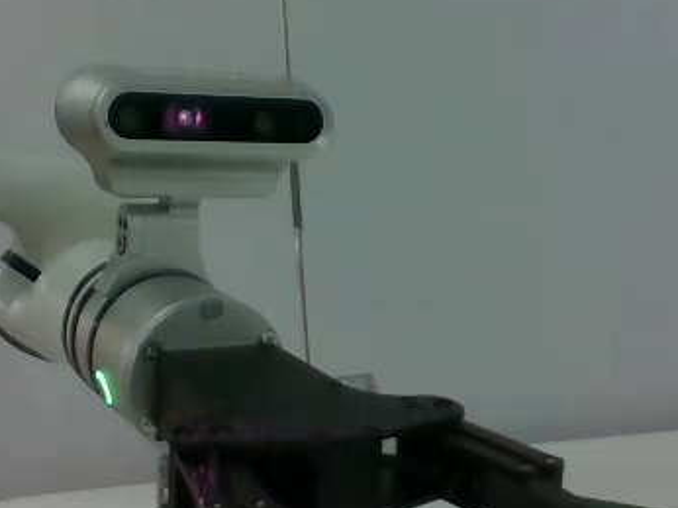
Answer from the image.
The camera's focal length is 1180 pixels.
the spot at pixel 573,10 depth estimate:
75.6 centimeters
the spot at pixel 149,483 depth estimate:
78.7 centimeters
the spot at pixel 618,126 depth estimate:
77.5 centimeters
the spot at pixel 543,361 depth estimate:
80.4 centimeters
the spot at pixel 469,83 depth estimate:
75.8 centimeters
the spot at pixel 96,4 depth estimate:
72.2 centimeters
